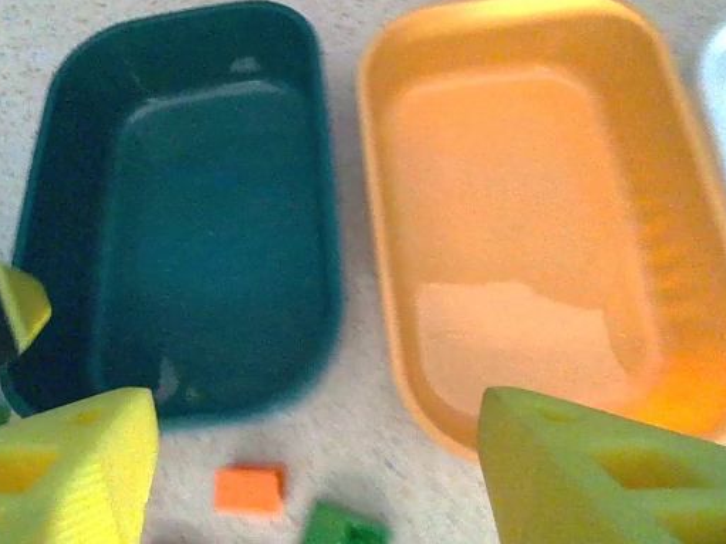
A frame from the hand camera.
**Question:** hmm, the orange brick at [249, 487]... left of my hand or right?
**Answer:** left

**Question:** How far forward along the tool axis does the teal tray at [185, 203] sit relative to the gripper's fingertips in centimeters? No need to be exact. Digits only.
**Answer:** 26

**Question:** What's the distance from the claw tips to the orange tray at [533, 189] in centimeters? No need to be exact. Digits only.
**Answer:** 28

**Question:** Tell me whether the jaws would still fall short of the orange brick at [249, 487] once pushed 5 cm along their axis.
**Answer:** Yes

**Question:** The teal tray at [185, 203], left or right of the fingertips, and how much in centimeters? No need to be exact.
**Answer:** left: 8

**Question:** How far do you have to raise or lower the gripper, in its own frame, to point straight at the orange brick at [249, 487] in centimeters? No need to be exact.
**Answer:** down: 18

